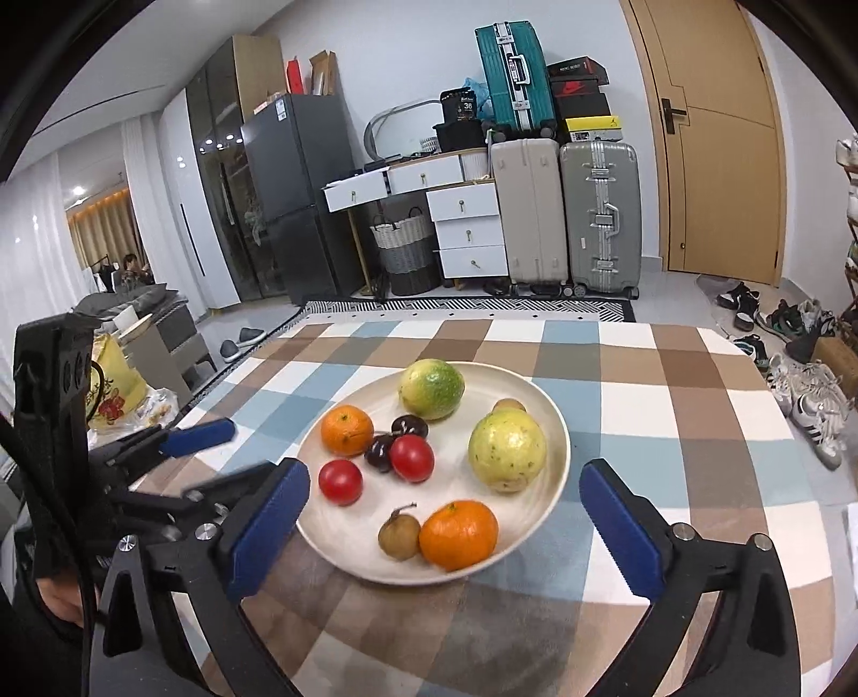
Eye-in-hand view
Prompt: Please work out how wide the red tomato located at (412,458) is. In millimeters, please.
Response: 29 mm or so.

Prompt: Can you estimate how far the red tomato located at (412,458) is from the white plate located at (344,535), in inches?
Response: The distance is about 2.8 in.

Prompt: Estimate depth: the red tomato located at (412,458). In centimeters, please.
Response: 20.9 cm.

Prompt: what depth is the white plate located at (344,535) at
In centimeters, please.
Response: Approximately 18.8 cm.

